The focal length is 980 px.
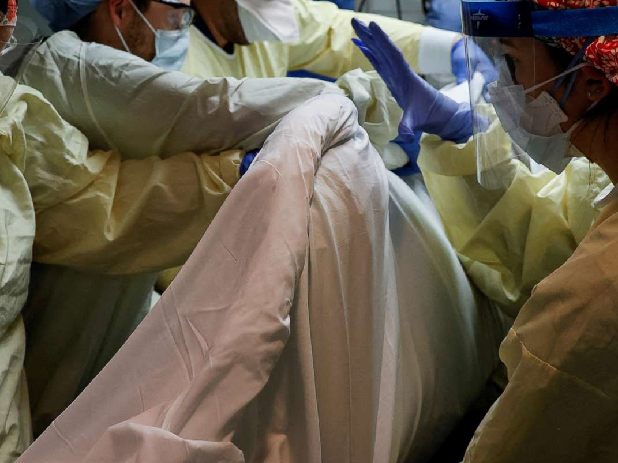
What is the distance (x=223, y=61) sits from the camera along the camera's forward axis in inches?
94.3

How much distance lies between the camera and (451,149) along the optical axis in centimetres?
166

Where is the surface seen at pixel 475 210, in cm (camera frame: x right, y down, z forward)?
(28, -4, 167)

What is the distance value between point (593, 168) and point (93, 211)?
2.59ft

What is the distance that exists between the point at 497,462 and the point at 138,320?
35.7 inches

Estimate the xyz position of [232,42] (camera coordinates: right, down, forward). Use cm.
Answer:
(-19, -47, 245)

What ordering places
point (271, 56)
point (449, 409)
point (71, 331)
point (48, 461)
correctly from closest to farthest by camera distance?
point (48, 461) → point (449, 409) → point (71, 331) → point (271, 56)

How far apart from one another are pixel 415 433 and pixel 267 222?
0.44 m

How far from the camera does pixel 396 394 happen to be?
132 cm

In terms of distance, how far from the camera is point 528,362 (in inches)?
42.4

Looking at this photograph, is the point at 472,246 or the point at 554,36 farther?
the point at 472,246

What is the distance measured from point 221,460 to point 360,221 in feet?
1.18

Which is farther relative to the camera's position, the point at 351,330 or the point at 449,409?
the point at 449,409

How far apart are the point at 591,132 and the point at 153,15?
1.13m

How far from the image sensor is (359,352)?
115 centimetres

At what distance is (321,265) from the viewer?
3.68 ft

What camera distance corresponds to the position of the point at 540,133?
1.21 meters

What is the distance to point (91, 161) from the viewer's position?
1.63 m

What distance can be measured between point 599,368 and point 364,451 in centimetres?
28

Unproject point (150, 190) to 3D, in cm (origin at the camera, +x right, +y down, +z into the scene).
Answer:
(-26, -7, 161)

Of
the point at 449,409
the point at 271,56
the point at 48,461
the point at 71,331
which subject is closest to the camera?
the point at 48,461

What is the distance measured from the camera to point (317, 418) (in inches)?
42.6

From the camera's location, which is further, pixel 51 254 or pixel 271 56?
pixel 271 56
